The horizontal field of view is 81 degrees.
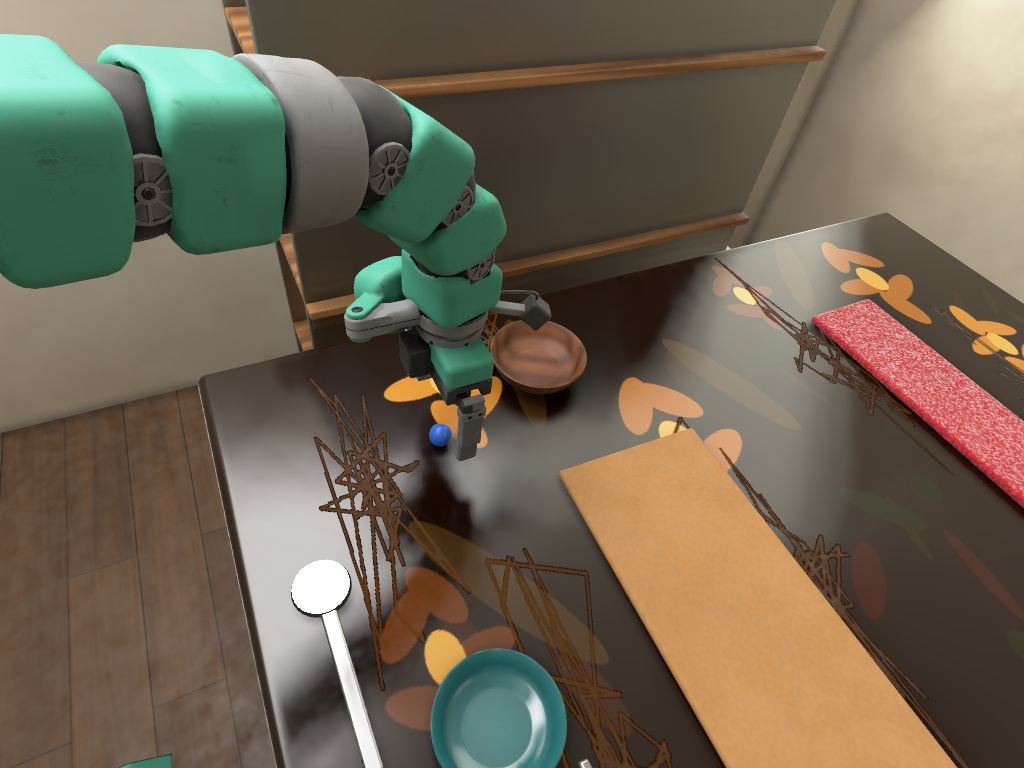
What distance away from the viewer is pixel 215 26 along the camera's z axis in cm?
109.1

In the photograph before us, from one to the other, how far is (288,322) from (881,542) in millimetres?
1446

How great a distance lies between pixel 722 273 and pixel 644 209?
0.974 feet

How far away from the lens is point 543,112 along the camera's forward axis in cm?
94.8

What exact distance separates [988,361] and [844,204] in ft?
4.019

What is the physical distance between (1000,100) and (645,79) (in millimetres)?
1140

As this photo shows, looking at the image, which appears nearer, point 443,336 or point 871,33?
point 443,336

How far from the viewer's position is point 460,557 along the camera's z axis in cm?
60.3

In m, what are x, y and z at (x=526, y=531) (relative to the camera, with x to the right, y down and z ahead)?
(0.015, 0.155, 0.630)

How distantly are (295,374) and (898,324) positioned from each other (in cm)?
88.4

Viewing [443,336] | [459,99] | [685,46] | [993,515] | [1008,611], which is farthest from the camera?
[685,46]

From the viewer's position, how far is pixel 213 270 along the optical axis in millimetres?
1427

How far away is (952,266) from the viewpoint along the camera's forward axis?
1.073 m

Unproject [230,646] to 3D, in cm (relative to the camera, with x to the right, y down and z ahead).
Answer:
(-56.8, 53.0, 121.0)

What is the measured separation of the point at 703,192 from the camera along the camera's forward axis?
1.256 meters

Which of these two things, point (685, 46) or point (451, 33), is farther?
point (685, 46)

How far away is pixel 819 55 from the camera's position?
1.092m

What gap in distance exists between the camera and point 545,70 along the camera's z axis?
0.885 metres

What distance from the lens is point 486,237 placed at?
46.4cm

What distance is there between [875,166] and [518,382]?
1683mm

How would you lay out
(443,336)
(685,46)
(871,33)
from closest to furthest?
(443,336), (685,46), (871,33)

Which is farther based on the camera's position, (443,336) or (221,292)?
(221,292)

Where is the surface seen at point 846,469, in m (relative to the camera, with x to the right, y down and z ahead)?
(0.409, 0.105, 0.733)
